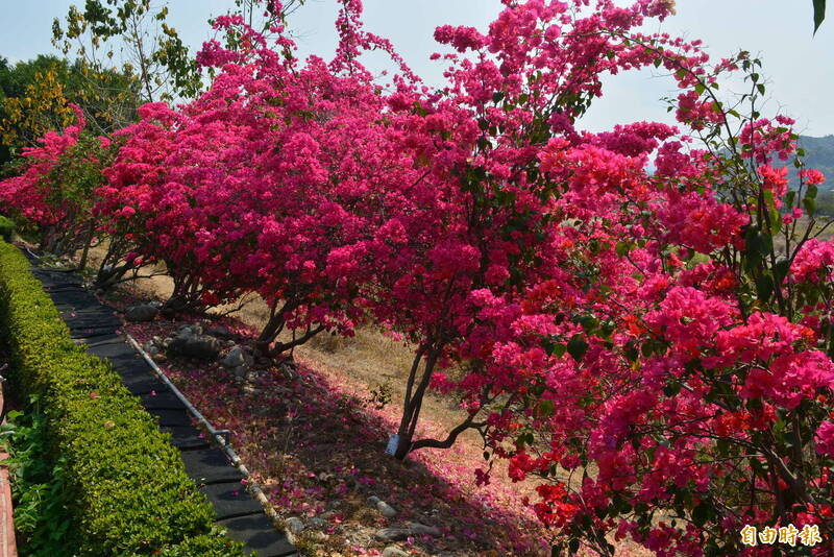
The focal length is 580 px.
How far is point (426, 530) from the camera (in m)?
5.066
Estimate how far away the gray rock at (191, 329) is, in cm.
843.8
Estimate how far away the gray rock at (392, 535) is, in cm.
482.4
